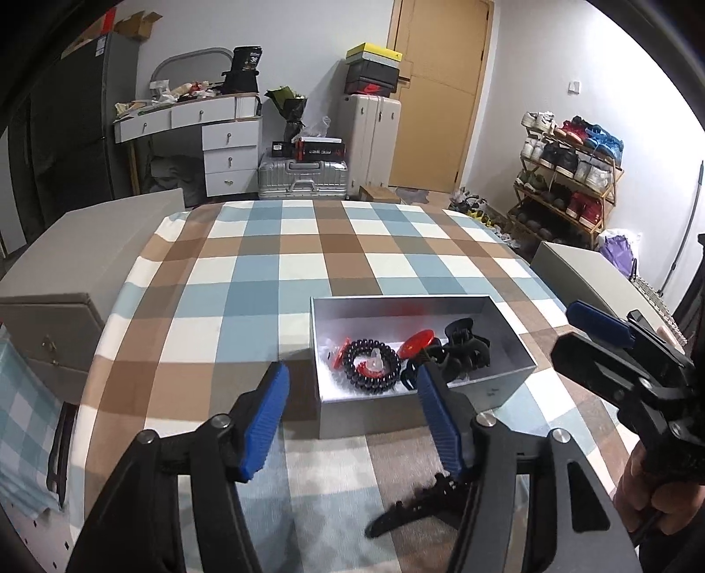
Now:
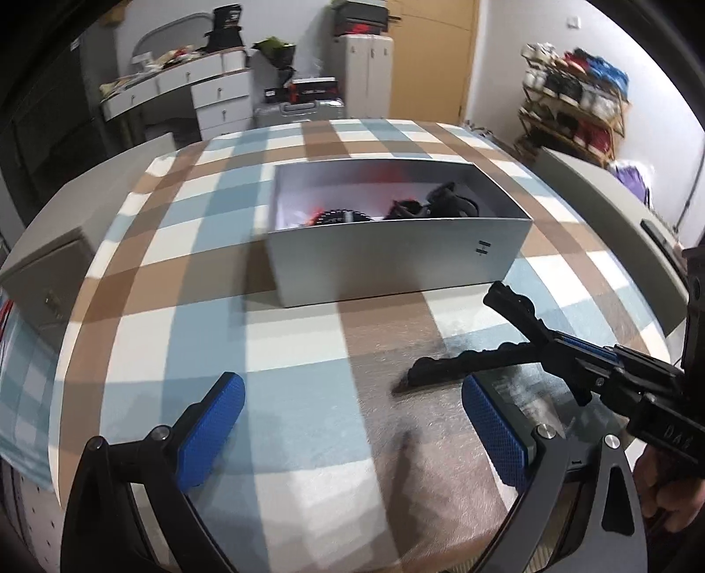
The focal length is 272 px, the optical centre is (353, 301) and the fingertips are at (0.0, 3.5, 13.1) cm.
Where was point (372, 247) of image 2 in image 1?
[404, 407]
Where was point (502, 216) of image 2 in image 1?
[510, 359]
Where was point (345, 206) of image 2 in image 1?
[372, 336]
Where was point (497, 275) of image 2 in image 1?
[499, 402]
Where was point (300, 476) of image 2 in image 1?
out of view
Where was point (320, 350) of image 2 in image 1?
[354, 480]
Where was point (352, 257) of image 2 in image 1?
[390, 410]
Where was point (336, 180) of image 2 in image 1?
[365, 313]
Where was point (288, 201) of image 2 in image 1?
[320, 328]
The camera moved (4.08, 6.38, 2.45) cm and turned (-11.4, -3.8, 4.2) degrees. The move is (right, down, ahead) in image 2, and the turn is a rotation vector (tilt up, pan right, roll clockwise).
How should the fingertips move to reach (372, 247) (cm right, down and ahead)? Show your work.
Same point in image 1: (404, 407)
Lens distortion: too large to triangulate
Depth ≈ 15.6 cm
Right of the camera = (x - centre x) × depth / focal length = (372 - 353) × 15.6 / 272 = 1.1 cm
Down from the camera = (y - centre y) × depth / focal length = (247 - 301) × 15.6 / 272 = -3.1 cm
Offset = (right, down, depth) - fingertips = (1.1, -3.1, 15.6) - (0.0, 3.5, 13.1) = (1.1, -6.6, 2.5) cm
Between the fingers? no
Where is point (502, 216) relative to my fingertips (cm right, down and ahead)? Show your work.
Same point in image 1: (510, 359)
Lens distortion: too large to triangulate
Depth ≈ 19.3 cm
Right of the camera ≈ 12.4 cm
Down from the camera ≈ -7.1 cm
Offset = (right, down, depth) - fingertips = (12.4, -7.1, 19.3) - (0.0, 3.5, 13.1) = (12.4, -10.6, 6.2) cm
Between the fingers? no
